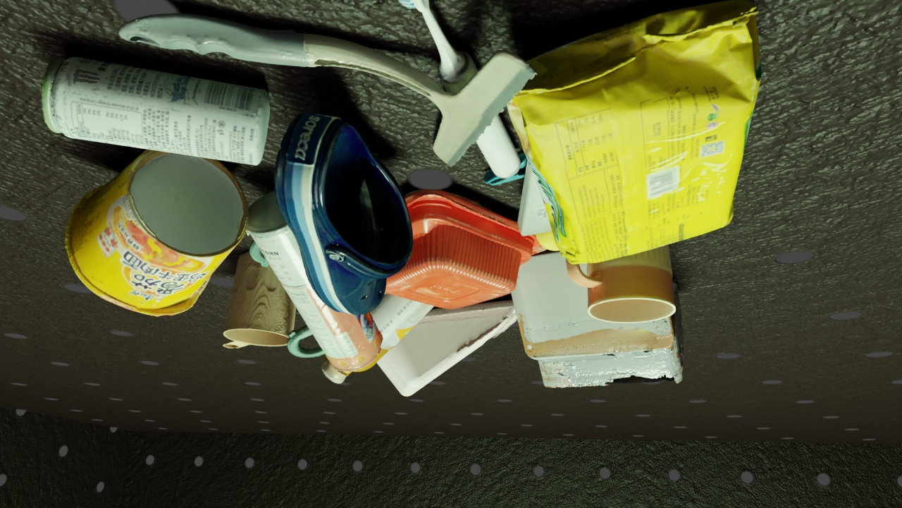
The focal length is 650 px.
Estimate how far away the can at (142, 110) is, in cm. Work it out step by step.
Edges: (41, 91), (268, 126)
Physical size ≈ 17.0 cm
Size in the image = √((268 − 41)² + (126 − 91)²) = 230 px
Depth = focal length × physical size / size in the image = 650 × 17.0 / 230 = 48.0 cm
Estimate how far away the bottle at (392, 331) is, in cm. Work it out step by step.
Edges: (410, 300), (334, 382)
Physical size ≈ 14.3 cm
Size in the image = √((410 − 334)² + (382 − 300)²) = 112 px
Depth = focal length × physical size / size in the image = 650 × 14.3 / 112 = 83.0 cm
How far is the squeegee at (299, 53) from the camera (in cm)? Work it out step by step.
Edges: (120, 29), (533, 77)
Physical size ≈ 28.0 cm
Size in the image = √((533 − 120)² + (77 − 29)²) = 416 px
Depth = focal length × physical size / size in the image = 650 × 28.0 / 416 = 43.8 cm
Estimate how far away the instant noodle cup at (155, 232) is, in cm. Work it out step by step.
Edges: (65, 232), (244, 232)
Physical size ≈ 16.4 cm
Size in the image = 244 − 65 = 179 px
Depth = focal length × physical size / size in the image = 650 × 16.4 / 179 = 59.6 cm
